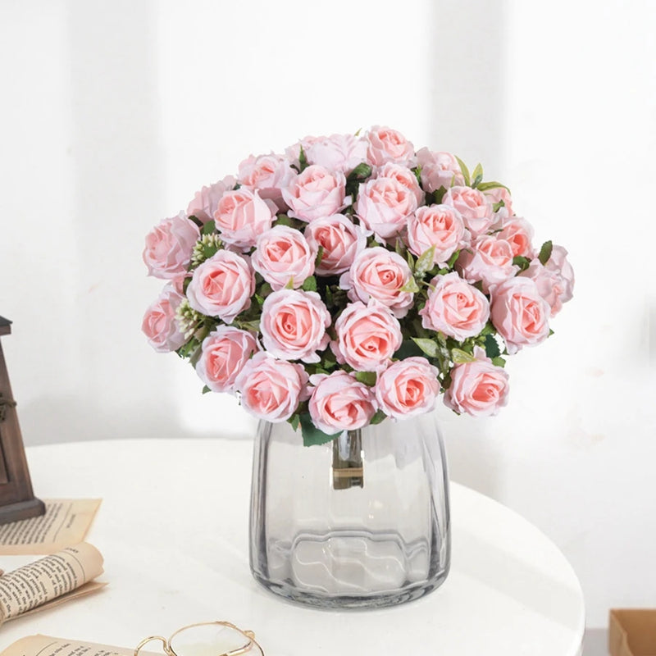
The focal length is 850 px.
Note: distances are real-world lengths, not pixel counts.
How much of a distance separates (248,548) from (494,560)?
29cm

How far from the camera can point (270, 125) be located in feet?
4.83

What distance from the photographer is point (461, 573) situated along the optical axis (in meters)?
0.96

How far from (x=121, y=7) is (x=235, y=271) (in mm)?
904

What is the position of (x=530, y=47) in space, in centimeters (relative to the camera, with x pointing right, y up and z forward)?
(34, 47, 142)

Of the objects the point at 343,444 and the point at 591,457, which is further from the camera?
the point at 591,457

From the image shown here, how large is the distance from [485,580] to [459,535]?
4.8 inches

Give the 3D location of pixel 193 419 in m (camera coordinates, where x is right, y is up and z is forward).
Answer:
(-0.25, -0.17, 1.60)

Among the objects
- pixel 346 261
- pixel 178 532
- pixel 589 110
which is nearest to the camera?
pixel 346 261

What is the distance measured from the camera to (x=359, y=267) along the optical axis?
2.39ft

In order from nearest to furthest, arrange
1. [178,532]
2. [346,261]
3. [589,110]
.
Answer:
1. [346,261]
2. [178,532]
3. [589,110]

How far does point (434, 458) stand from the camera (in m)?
0.88

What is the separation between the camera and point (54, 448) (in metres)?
1.41

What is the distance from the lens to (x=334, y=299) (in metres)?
0.77

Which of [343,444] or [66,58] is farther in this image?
[66,58]

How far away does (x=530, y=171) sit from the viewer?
1.45 metres

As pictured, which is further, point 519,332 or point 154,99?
point 154,99

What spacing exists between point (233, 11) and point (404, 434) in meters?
0.90

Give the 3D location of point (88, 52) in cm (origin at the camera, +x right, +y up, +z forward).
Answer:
(-41, 48, 147)

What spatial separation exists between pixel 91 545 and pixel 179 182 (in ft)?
2.44

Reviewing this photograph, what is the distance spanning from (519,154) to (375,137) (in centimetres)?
68

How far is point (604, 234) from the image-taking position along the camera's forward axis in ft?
4.82

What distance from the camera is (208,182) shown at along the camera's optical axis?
4.91 ft
